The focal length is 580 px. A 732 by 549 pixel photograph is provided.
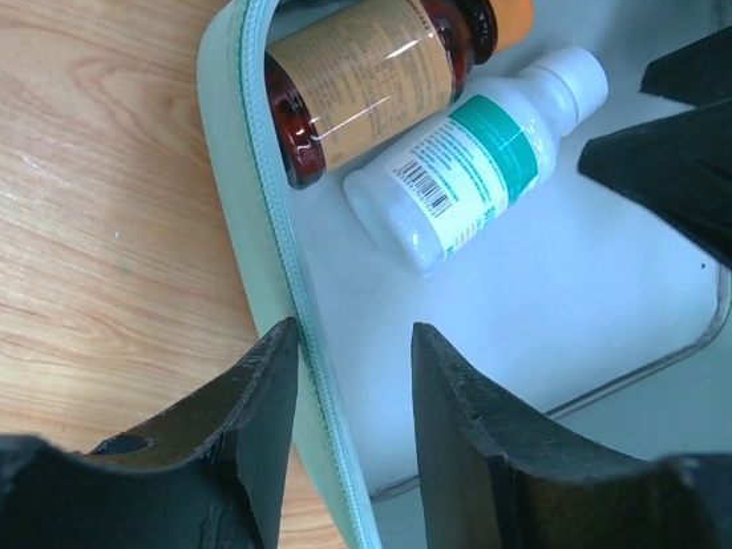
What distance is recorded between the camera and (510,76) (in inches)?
9.07

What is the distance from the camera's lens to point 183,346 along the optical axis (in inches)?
8.65

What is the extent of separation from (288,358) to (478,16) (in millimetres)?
130

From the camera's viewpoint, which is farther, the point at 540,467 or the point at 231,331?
the point at 231,331

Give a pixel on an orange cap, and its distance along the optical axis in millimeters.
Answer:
(508, 5), 189 millimeters

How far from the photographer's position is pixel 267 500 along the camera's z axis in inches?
3.78

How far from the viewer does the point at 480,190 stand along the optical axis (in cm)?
19.1

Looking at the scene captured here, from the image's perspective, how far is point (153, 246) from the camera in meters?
0.21

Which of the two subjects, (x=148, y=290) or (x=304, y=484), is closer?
(x=148, y=290)

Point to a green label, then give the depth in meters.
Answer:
(470, 162), 0.189 meters

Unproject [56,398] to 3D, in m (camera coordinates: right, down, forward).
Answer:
(-0.113, 0.045, 0.207)

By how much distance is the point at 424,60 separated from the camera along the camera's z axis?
6.80 inches

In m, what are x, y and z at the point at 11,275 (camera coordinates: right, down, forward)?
(-0.120, 0.000, 0.192)

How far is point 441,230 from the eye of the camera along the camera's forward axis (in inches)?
7.46

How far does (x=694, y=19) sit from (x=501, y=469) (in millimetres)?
283

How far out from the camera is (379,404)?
0.810ft

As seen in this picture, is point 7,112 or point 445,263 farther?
point 445,263

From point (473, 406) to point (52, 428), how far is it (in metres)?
0.18

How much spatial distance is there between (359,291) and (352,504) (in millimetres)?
89
